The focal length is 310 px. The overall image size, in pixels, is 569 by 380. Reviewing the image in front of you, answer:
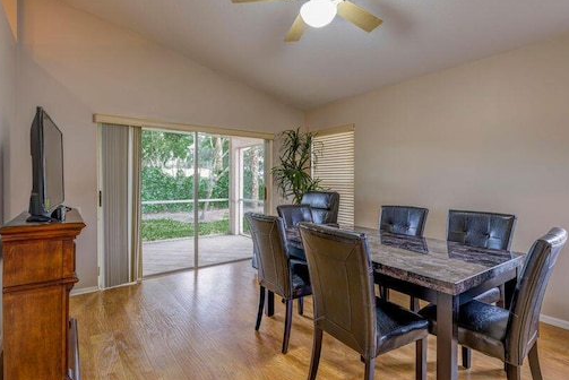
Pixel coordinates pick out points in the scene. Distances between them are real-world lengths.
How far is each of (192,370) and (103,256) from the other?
2.17m

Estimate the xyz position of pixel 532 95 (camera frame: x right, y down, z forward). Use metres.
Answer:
(2.25, -0.87, 2.92)

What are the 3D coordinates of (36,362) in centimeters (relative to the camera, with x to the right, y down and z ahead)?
(-139, 96, 173)

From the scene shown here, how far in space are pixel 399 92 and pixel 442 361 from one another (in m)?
3.22

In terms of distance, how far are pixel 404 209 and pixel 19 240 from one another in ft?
9.73

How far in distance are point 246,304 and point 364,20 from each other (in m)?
2.78

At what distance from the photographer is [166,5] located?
3051mm

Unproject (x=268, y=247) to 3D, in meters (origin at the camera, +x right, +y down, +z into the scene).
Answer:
(-0.13, 0.44, 2.42)

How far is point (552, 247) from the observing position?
1.47 meters

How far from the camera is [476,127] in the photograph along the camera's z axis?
3271 millimetres

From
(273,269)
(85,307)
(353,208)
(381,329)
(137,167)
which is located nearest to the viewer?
(381,329)

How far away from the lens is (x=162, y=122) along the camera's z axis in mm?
3934

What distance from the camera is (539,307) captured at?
64.2 inches

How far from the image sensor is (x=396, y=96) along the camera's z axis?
400cm

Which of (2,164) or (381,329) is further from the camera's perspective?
(2,164)

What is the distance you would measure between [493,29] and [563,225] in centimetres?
179

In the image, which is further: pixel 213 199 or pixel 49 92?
pixel 213 199

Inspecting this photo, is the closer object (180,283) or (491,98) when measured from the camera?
(491,98)

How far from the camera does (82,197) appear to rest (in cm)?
346

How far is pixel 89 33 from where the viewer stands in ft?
11.3

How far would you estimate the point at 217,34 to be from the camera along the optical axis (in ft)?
11.2

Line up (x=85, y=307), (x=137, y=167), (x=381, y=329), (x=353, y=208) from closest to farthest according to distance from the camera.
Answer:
1. (x=381, y=329)
2. (x=85, y=307)
3. (x=137, y=167)
4. (x=353, y=208)

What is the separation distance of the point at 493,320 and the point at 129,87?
4.08 meters
